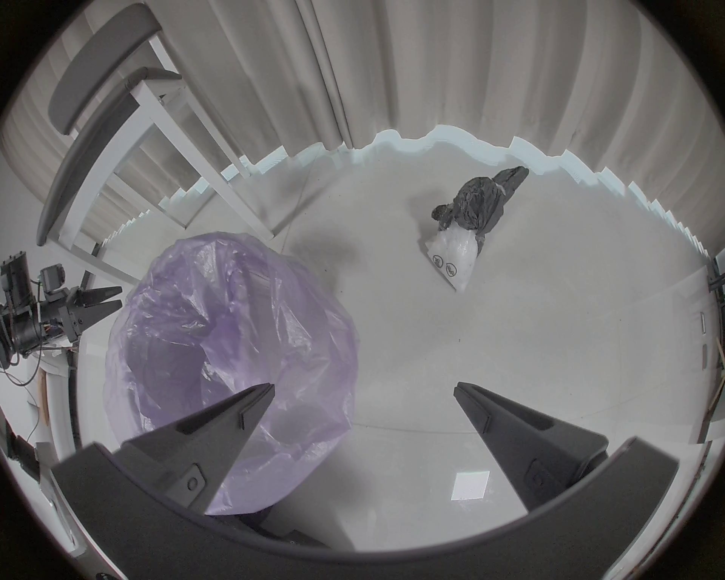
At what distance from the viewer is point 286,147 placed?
51.1 cm

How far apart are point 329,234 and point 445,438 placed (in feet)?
1.494

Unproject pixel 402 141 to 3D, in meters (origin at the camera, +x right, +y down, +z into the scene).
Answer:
(0.128, -0.466, 0.516)

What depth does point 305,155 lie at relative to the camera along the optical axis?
0.578 metres

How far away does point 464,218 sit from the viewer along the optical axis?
24.7 cm

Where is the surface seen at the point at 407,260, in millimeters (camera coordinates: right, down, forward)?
(89, -58, 373)

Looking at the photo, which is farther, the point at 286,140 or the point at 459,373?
the point at 286,140

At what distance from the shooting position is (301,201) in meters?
0.489

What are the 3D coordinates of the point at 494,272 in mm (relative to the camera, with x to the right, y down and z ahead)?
(253, -35, 330)

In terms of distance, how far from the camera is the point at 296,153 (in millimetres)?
544

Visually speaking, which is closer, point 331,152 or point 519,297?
point 519,297

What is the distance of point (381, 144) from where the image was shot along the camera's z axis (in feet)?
1.732

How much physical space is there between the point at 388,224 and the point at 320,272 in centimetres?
17.8

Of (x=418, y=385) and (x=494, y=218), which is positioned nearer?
(x=494, y=218)

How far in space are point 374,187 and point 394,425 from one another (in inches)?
20.23

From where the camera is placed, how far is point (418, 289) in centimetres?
34.9

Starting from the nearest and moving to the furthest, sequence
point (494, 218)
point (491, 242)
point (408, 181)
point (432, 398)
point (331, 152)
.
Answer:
point (494, 218)
point (432, 398)
point (491, 242)
point (408, 181)
point (331, 152)

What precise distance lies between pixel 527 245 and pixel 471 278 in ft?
0.539

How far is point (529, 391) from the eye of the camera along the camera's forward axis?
245 mm

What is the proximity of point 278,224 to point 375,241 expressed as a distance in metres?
0.271

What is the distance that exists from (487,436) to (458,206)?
262mm

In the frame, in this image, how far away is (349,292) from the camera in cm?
37.3

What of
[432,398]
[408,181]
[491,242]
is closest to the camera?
[432,398]
